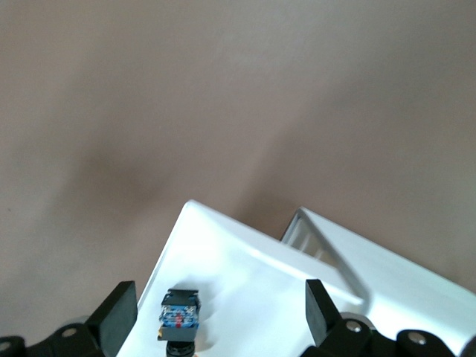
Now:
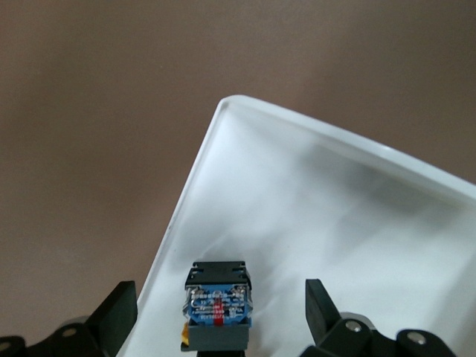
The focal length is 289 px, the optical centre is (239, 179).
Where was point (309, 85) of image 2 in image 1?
[271, 146]
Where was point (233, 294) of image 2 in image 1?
[187, 311]
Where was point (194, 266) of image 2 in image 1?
[168, 292]
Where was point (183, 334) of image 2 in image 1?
[159, 331]
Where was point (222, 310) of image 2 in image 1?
[180, 319]
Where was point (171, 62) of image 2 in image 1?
[167, 124]
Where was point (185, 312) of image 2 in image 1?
[160, 319]
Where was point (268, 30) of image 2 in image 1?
[241, 104]
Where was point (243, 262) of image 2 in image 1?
[197, 291]
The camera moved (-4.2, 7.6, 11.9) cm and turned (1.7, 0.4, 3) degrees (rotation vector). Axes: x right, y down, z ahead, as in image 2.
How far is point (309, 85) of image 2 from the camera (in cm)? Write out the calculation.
Match in image 1: (271, 146)
Lens distortion: small
With the camera's turn undone = (271, 146) rotated by (-1.7, -0.4, -3) degrees = (267, 153)
Shift in y = 153 - 85 = 68 px
Pixels from centre = 153 - 179 = -26 px
Depth = (focal length * move down - pixels from centre * move ahead) / shift = (289 * 7.6 - (-26) * 11.9) / 68 = (2196.4 - (-309.4)) / 68 = 2505.8 / 68 = 36.9 cm
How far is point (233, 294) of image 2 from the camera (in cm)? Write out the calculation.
Match in image 1: (187, 311)
Lens distortion: small
With the camera's turn undone = (187, 311) rotated by (-1.7, -0.4, -3) degrees = (191, 324)
Shift in x = 191 - 233 = -42 px
Pixels from centre = 191 - 239 = -48 px
Depth = (focal length * move right - pixels from centre * move ahead) / shift = (289 * (-4.2) - (-48) * 11.9) / (-42) = (-1213.8 - (-571.2)) / (-42) = -642.6 / (-42) = 15.3 cm
